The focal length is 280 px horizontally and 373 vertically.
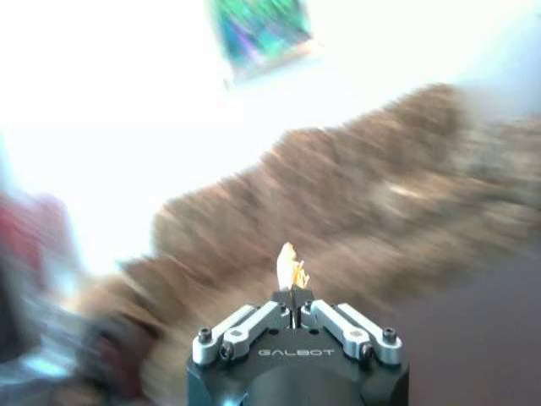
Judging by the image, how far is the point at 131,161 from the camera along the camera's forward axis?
1.586 meters

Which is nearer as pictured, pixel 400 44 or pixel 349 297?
pixel 349 297

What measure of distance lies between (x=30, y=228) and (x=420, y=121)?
218.6 centimetres

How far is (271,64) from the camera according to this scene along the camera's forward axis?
153.9 centimetres

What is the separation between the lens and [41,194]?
5.254 feet

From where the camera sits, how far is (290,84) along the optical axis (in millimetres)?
1558

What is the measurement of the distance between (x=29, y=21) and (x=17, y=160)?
597 mm

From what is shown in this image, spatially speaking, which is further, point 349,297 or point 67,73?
point 67,73

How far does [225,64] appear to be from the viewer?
1.528m

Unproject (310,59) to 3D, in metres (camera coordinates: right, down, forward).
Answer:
(0.208, -0.633, 1.547)

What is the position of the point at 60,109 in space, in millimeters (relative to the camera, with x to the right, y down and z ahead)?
(-1232, -430, 1562)

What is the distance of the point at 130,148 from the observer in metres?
1.579

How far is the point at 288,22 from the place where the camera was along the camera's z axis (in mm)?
1526

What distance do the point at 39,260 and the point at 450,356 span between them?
2.001m

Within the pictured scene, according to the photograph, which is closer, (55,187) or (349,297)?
(349,297)

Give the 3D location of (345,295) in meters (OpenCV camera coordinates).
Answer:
(0.228, 0.207, 0.874)

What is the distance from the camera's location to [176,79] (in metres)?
1.541

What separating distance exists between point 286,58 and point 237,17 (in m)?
0.316

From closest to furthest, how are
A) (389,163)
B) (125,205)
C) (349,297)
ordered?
(349,297)
(389,163)
(125,205)

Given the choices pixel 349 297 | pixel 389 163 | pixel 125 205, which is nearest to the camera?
pixel 349 297

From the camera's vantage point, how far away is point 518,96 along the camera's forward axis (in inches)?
63.66

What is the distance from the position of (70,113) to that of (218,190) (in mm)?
968

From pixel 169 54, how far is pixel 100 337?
3.784ft
